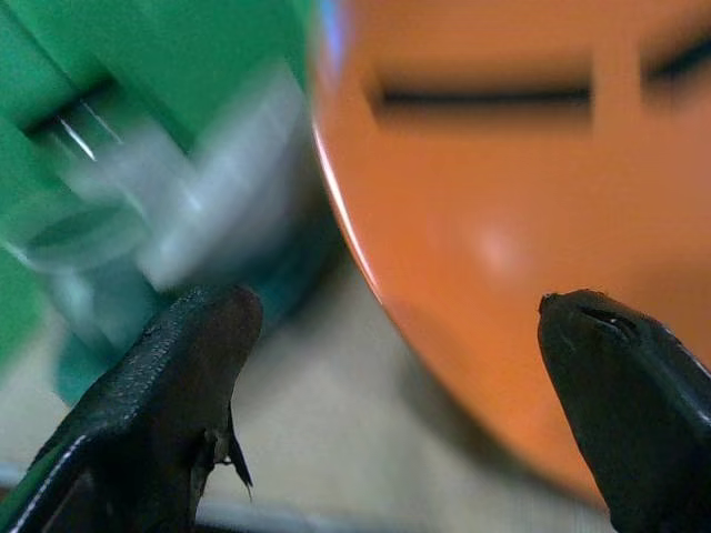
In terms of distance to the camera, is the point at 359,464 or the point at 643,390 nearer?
the point at 643,390

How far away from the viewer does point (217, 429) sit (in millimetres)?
80

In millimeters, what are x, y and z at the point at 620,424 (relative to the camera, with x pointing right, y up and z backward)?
(42, -26, -73)

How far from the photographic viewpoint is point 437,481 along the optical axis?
18.7 cm

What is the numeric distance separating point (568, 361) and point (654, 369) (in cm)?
2.4

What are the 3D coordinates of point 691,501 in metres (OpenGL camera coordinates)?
(0.045, -0.032, -0.061)

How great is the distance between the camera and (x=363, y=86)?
0.190m

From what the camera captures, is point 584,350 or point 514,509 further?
point 514,509

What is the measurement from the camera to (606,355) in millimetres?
76

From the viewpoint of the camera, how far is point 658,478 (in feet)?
0.211

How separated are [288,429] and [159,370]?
0.190 metres

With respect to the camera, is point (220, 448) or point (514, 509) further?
point (514, 509)

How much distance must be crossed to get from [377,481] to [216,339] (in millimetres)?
150

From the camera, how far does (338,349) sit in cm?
26.3

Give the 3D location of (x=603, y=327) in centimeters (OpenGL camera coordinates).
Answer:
(4.1, -1.0, -7.6)

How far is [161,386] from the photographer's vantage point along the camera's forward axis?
6.2 cm

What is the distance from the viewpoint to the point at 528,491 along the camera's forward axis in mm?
166

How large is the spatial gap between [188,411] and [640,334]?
0.232 ft

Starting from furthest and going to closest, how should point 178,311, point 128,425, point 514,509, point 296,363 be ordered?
point 296,363 → point 514,509 → point 178,311 → point 128,425

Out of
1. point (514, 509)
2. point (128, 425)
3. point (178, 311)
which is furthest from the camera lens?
point (514, 509)

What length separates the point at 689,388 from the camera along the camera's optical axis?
0.200 feet

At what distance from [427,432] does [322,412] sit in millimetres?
60

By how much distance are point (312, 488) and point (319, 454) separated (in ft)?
0.050
